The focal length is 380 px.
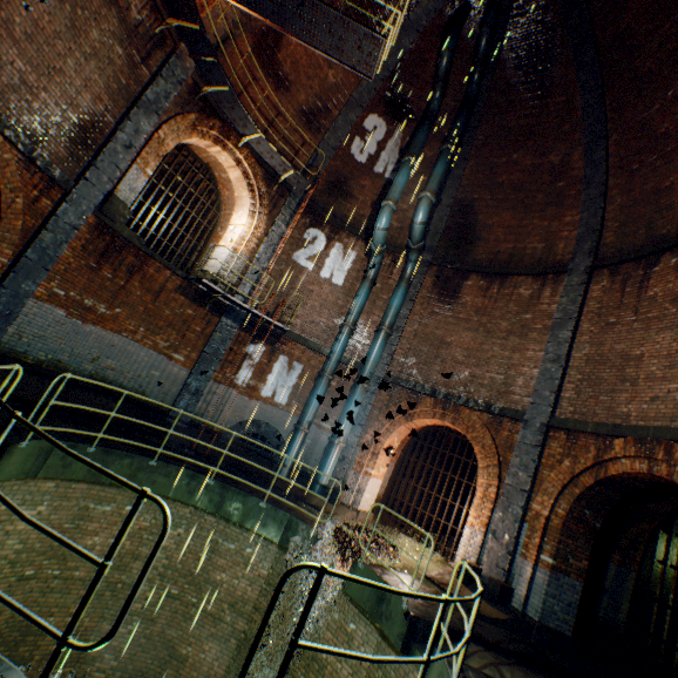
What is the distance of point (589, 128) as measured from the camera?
1192 centimetres

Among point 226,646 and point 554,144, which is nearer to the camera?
point 226,646

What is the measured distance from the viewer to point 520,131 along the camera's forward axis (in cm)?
1363

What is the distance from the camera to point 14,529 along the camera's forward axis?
7.11 metres

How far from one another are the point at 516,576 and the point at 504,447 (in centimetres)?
312

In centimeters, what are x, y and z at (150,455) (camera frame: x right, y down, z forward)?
(-442, 273, 889)

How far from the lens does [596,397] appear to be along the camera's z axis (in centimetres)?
932

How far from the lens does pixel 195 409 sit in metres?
12.4

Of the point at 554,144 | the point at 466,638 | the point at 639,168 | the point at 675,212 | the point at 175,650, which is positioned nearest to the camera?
the point at 466,638

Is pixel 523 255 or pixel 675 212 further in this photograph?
pixel 523 255

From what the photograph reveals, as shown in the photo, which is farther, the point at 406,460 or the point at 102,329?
the point at 406,460

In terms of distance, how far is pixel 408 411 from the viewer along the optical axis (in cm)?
1275

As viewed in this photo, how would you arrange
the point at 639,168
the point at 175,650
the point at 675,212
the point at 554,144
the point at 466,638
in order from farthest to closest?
the point at 554,144 > the point at 639,168 > the point at 675,212 > the point at 175,650 > the point at 466,638

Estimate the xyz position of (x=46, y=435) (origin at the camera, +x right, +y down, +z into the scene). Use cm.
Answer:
(-228, 75, 296)

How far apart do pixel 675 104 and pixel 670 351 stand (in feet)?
23.3

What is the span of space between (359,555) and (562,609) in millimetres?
4588

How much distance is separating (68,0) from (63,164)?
3.11m

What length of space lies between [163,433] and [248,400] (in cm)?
288

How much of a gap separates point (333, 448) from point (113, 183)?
998 centimetres

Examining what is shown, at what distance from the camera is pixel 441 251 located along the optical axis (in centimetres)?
1478

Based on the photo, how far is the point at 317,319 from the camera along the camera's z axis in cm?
1424

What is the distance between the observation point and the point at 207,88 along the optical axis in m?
11.1

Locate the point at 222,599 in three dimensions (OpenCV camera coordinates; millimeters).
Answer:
(-2814, 6287, 9197)
